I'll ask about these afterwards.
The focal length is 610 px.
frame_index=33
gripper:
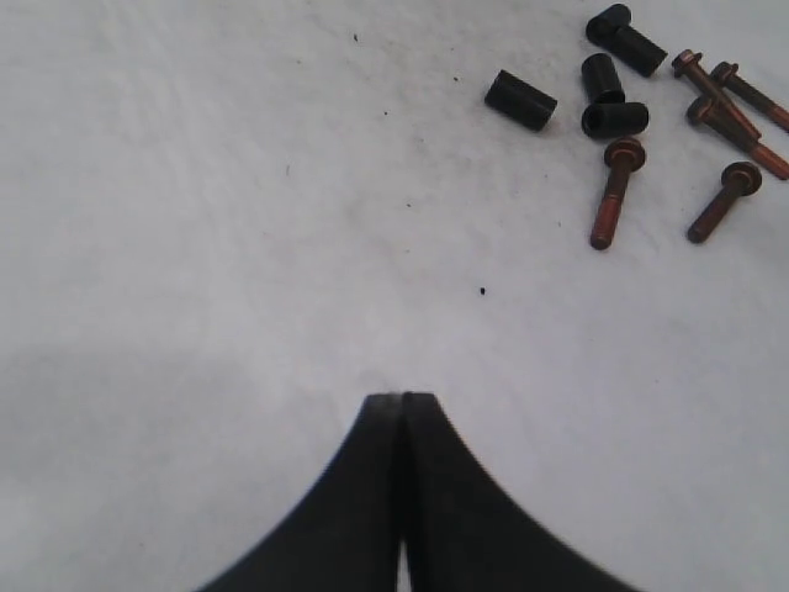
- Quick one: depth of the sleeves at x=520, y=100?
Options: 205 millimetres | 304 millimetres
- 304 millimetres
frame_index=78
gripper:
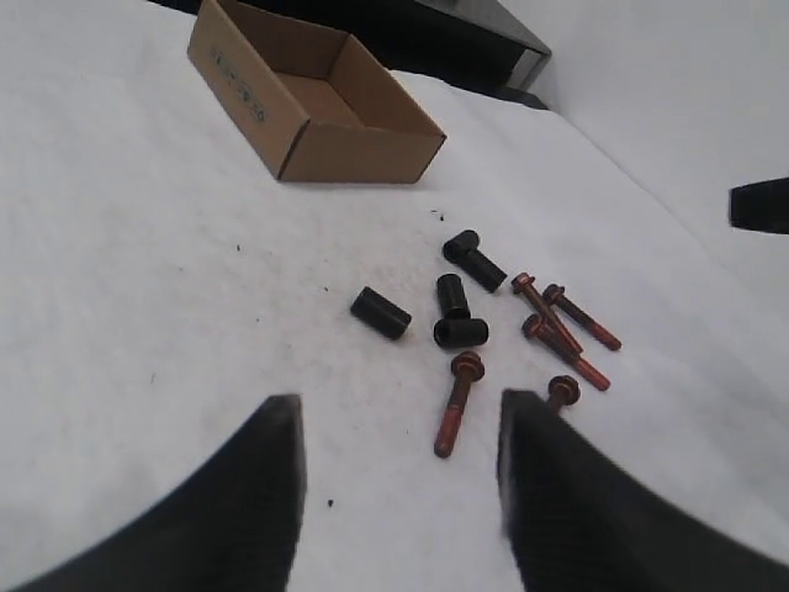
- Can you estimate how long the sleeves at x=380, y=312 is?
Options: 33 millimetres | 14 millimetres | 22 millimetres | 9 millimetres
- 33 millimetres
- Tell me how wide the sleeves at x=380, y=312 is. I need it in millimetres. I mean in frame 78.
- 18 millimetres.
